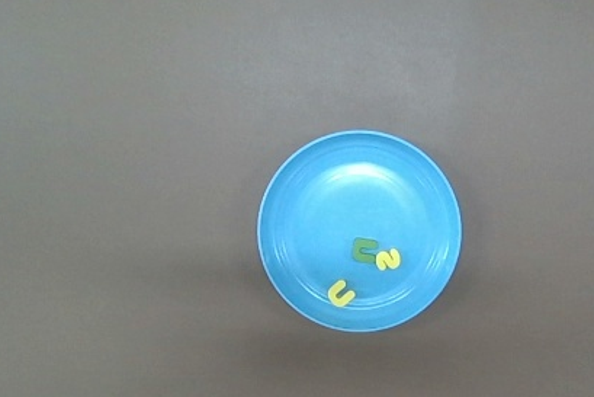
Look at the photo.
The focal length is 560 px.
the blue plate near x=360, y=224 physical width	0.20 meters
